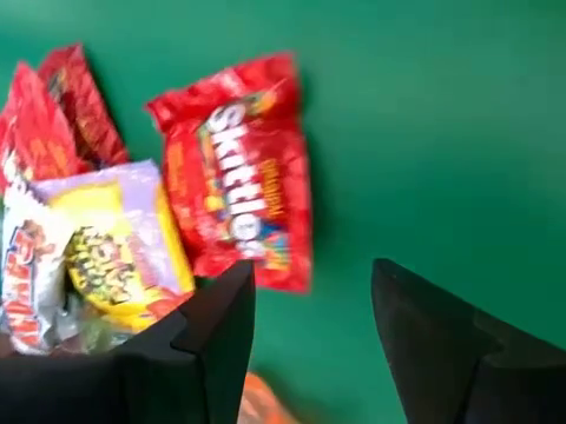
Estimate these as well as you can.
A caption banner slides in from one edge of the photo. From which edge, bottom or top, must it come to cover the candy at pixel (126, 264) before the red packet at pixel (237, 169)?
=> Bottom
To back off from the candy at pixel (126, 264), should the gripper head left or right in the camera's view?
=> Right
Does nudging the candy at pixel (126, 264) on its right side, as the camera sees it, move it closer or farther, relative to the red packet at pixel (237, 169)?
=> Farther
